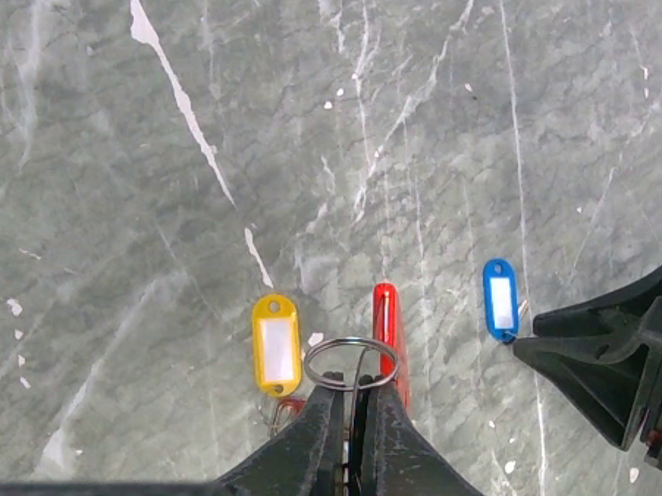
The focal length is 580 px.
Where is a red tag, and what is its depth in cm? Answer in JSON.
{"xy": [386, 323], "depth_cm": 16.5}
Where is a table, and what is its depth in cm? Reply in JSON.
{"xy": [96, 184], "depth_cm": 24.5}
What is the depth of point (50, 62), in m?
0.240
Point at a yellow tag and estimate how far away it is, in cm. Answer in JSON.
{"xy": [276, 345], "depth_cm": 27.4}
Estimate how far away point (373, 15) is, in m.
0.313
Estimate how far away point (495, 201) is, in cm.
34.5
